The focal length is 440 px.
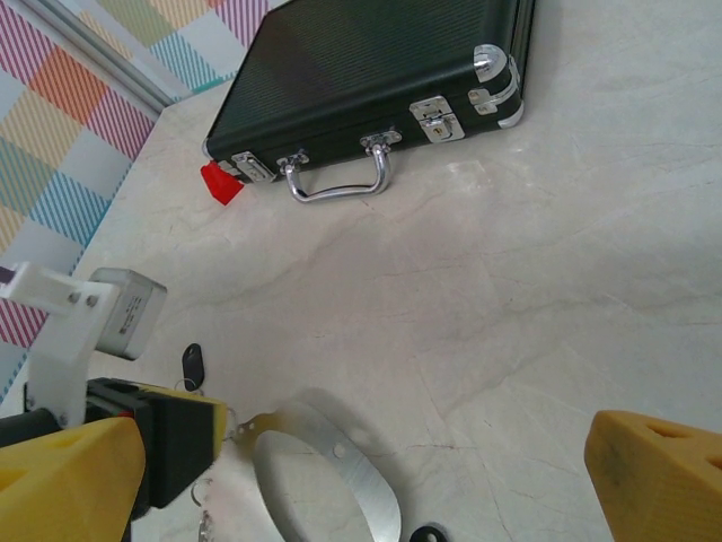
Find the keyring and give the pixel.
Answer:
(340, 453)

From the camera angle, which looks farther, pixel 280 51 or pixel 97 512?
pixel 280 51

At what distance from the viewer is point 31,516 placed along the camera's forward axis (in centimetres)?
6.5

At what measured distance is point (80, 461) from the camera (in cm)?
7.5

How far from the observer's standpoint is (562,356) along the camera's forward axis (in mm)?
227

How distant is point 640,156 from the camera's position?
0.25m

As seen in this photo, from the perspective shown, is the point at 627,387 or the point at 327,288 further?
the point at 327,288

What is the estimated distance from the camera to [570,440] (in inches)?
8.18

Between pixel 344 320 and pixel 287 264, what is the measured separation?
91 millimetres

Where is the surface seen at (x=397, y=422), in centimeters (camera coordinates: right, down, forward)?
(2.5, 8.8, 26.0)

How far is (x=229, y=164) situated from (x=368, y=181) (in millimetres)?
152

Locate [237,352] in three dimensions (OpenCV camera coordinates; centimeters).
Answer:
(-9.8, 6.6, 36.7)

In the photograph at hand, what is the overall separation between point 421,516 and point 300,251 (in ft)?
0.74

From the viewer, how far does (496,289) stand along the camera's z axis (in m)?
0.26

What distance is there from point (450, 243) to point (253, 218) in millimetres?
224

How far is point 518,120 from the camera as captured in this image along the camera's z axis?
11.99 inches

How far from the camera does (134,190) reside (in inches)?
26.05

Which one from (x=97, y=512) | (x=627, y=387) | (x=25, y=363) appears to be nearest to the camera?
(x=97, y=512)
